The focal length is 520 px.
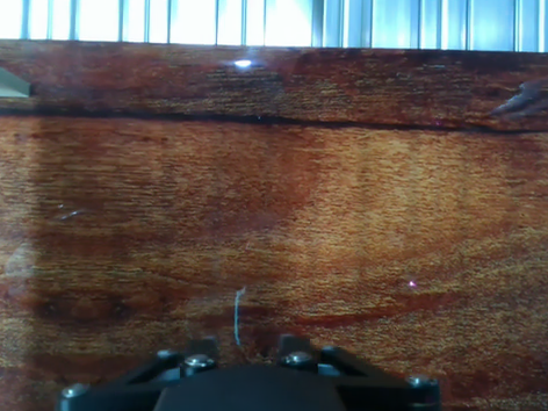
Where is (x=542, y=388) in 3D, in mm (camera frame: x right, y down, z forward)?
(214, 146, 428)

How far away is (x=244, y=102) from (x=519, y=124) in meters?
0.22

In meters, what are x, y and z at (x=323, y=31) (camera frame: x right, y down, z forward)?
(0.040, -0.141, 0.428)

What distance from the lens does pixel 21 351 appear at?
0.42m

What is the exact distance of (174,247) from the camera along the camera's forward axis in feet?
1.38

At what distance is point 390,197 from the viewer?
0.43m

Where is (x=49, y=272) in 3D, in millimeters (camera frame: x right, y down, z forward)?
(-181, 54, 419)

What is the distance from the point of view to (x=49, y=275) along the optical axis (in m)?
0.42

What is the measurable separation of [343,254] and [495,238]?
0.12m

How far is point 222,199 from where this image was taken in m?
0.42

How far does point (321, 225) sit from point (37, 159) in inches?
9.26

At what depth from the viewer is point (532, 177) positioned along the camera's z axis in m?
0.43

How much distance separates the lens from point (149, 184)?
1.383 feet

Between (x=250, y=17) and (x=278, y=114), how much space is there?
0.08 m

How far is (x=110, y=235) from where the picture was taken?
0.42 m

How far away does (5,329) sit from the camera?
1.368ft

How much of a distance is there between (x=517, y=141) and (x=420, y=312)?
6.24 inches

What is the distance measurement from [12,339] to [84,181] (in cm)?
13.9
